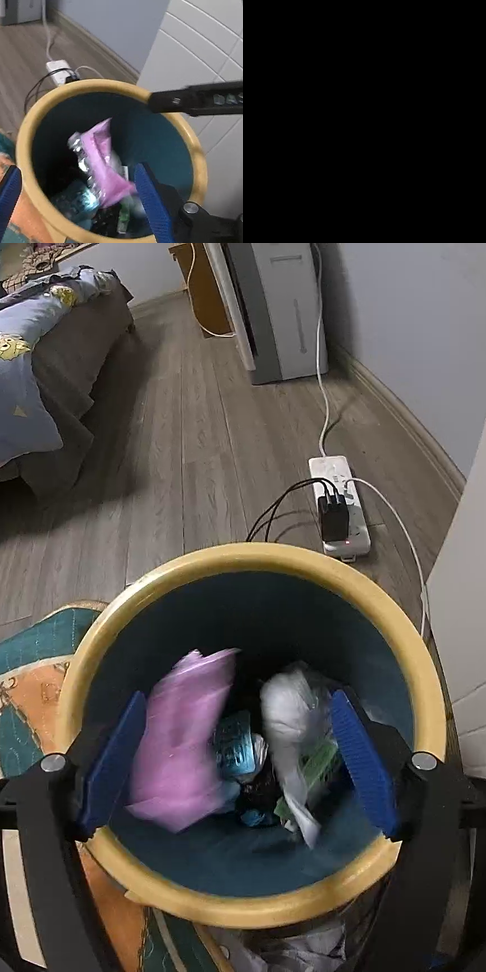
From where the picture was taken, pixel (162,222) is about 0.081 meters away.
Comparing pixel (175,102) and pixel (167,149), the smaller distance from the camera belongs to pixel (175,102).
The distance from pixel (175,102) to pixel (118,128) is 0.241 meters.
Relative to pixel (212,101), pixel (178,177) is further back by 0.199 meters.
